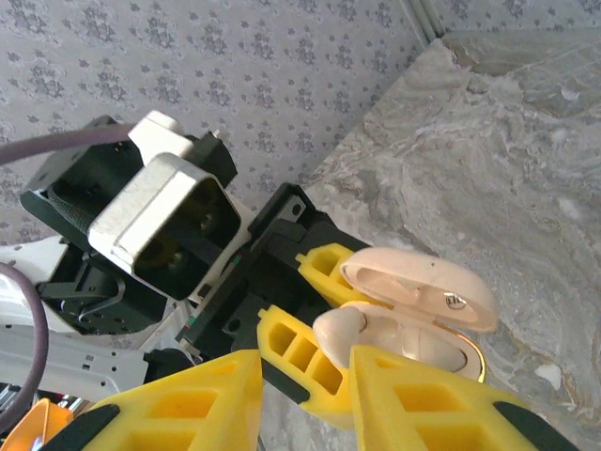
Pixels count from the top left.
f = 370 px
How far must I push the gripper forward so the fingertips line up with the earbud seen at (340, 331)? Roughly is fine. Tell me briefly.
2 cm or so.

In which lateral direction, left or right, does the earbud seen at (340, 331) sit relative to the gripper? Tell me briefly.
Right!

